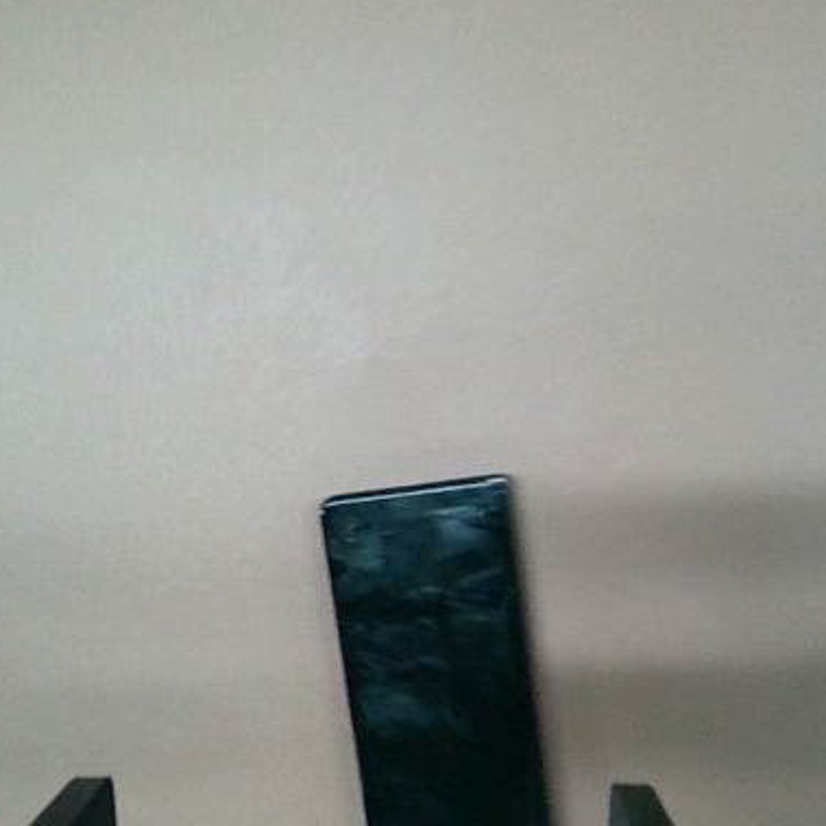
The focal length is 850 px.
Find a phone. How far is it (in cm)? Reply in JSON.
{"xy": [423, 559], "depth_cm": 31.3}
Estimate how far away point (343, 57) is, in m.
0.303
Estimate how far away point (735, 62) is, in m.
0.282
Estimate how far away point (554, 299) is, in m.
0.301
